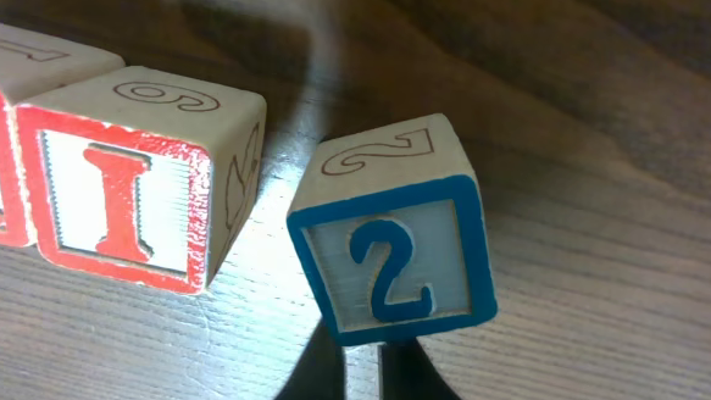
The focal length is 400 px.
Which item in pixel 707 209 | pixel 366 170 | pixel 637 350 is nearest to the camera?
pixel 366 170

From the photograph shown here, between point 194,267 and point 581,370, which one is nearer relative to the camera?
point 194,267

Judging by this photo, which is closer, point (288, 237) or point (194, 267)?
point (194, 267)

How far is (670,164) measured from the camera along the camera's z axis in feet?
0.28

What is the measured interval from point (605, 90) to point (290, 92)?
0.06 metres

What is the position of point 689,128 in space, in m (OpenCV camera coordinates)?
(0.068, -0.015, 0.080)

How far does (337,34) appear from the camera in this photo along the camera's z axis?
0.249 ft

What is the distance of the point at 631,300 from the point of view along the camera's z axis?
0.333ft

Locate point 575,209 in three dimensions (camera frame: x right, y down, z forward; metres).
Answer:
(0.050, 0.002, 0.090)

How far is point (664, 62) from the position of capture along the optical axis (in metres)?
0.07

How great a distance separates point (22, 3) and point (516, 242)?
0.12 meters

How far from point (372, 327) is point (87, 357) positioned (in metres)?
0.11

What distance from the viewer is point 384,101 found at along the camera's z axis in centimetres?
8.2

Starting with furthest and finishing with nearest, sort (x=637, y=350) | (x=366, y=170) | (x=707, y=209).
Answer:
1. (x=637, y=350)
2. (x=707, y=209)
3. (x=366, y=170)

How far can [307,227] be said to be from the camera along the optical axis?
0.06 m

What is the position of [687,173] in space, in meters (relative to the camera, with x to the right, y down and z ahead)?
(0.071, -0.006, 0.085)

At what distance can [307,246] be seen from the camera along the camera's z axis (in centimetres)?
6.2

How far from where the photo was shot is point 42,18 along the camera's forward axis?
78 millimetres

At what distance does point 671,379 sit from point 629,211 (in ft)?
0.20

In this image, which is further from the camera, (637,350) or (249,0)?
(637,350)

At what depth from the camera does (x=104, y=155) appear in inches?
2.27

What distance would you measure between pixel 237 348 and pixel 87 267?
62mm

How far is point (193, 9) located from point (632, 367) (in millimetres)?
143
